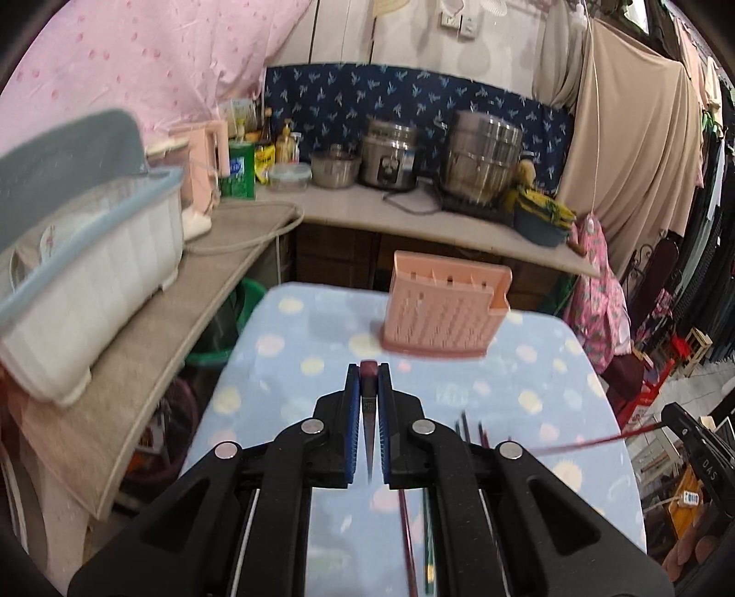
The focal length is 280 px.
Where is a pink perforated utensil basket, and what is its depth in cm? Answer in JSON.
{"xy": [441, 312], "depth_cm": 38.9}
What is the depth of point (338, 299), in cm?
53.8
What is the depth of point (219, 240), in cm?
53.9
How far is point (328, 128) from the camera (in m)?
1.126
